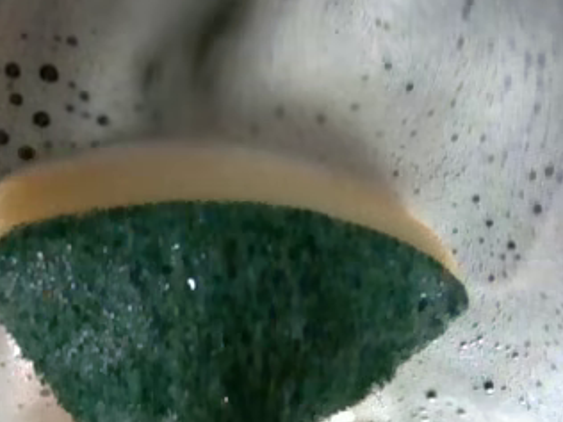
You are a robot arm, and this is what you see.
How far does pixel (389, 113) sit from pixel (57, 129), in millimetres? Roughly is fine.
Answer:
49 millimeters.
Pixel (389, 113) is less than 50 millimeters from camera, true? Yes or no?
Answer:
No.
Between pixel (326, 54) and pixel (102, 319), how far is it, in millimetres? Roughly is fine.
Answer:
49 millimeters.
Let me know the depth of pixel (209, 200). Answer in millimetres. Roughly is fine.
Answer:
73 millimeters.
What's the camera depth reading for pixel (326, 54), in millimetres? Roughly is fine.
Answer:
86 millimeters.
How far is pixel (366, 282) away from pixel (209, 200), in millimetres? Roughly is fine.
Answer:
24 millimeters.
Is pixel (366, 282) more than 140 millimeters from where the picture was taken? Yes or no?
Answer:
No.
